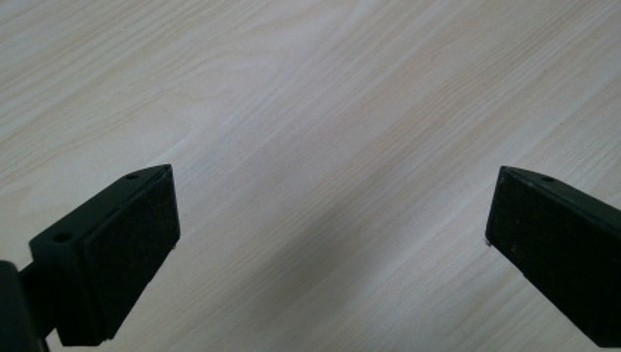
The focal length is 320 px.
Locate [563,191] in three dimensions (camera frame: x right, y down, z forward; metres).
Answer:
(0.060, 0.004, 0.074)

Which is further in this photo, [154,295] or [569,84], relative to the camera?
[569,84]

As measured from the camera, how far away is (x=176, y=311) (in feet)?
0.51

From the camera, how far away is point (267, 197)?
0.17 metres

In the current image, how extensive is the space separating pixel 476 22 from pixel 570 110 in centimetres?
7.2

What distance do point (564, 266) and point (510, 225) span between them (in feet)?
0.06

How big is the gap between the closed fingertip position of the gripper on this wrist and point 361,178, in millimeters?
59

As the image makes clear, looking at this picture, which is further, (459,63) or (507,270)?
(459,63)

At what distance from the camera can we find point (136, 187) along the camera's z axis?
0.251 feet

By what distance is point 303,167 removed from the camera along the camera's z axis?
16.9 cm

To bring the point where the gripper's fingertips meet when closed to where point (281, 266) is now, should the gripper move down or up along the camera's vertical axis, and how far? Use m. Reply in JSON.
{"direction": "down", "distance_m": 0.043}

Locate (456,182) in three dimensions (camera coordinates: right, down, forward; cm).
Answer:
(7.7, 0.3, 16.8)

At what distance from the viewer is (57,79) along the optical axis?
17.9cm

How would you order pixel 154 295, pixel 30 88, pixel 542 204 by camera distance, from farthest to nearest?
pixel 30 88
pixel 154 295
pixel 542 204

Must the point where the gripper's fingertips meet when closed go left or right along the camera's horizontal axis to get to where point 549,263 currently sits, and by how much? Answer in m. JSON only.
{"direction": "right", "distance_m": 0.047}

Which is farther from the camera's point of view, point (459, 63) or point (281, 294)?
point (459, 63)

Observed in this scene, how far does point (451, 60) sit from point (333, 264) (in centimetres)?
13.2

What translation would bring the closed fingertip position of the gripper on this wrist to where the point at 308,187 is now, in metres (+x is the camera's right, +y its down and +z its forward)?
(-0.011, 0.004, 0.056)

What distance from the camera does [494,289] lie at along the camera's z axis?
0.519 ft

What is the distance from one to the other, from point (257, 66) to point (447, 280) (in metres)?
0.15

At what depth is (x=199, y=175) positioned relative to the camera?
0.17 m

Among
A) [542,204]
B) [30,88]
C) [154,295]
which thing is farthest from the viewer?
[30,88]

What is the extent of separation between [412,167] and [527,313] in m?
0.09

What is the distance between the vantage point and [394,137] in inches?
6.79

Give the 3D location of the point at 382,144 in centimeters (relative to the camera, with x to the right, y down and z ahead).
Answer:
(3.9, -1.7, 17.2)

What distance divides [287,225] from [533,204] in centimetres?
11.0

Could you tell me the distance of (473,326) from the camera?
155mm
